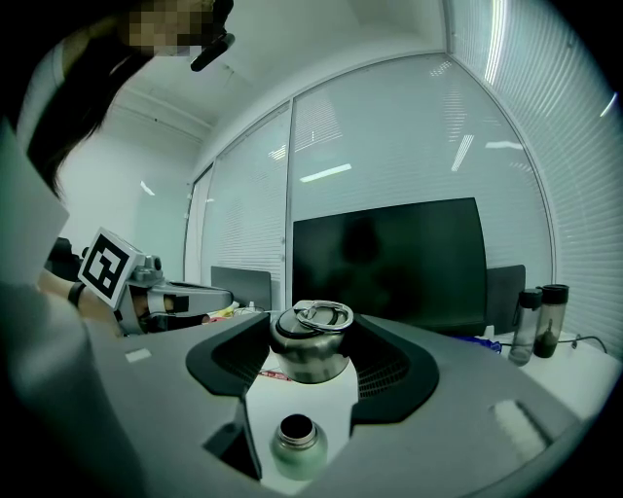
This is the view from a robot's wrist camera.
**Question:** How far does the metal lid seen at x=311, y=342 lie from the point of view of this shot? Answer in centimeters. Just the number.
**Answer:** 6.9

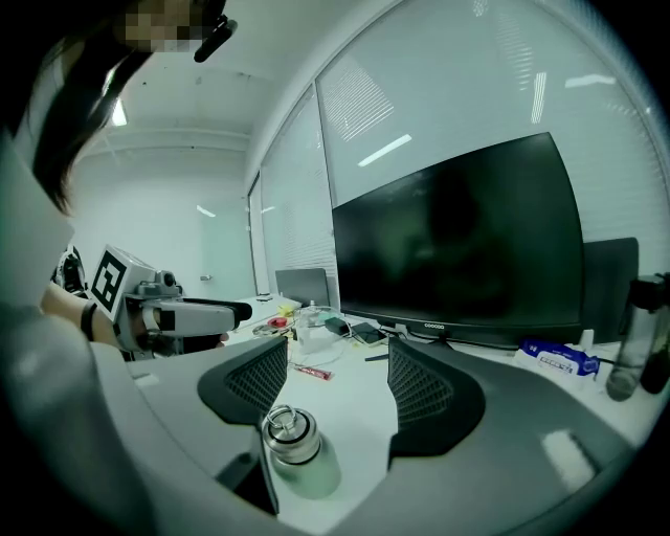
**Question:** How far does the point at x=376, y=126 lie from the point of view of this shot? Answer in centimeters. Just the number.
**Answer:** 51.1

